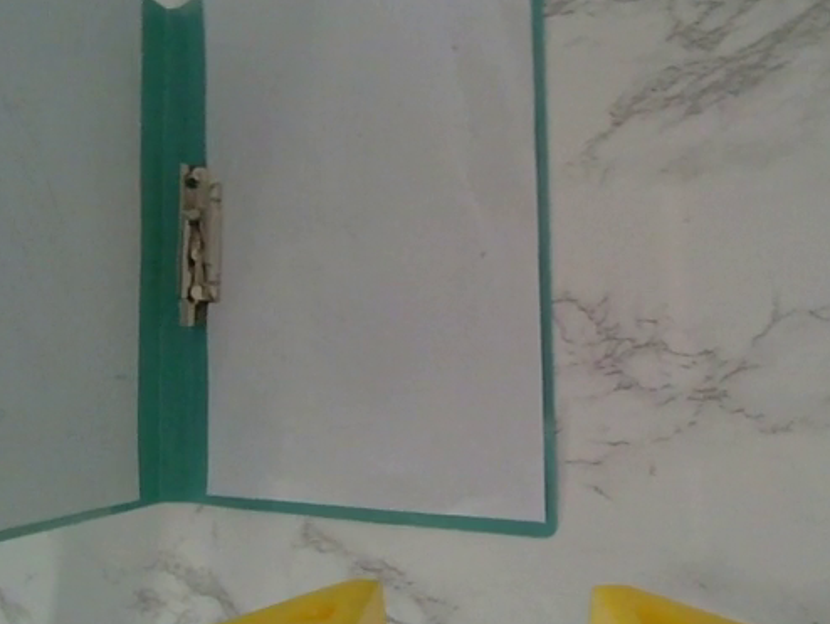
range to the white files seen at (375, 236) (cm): 33
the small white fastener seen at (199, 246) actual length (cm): 9
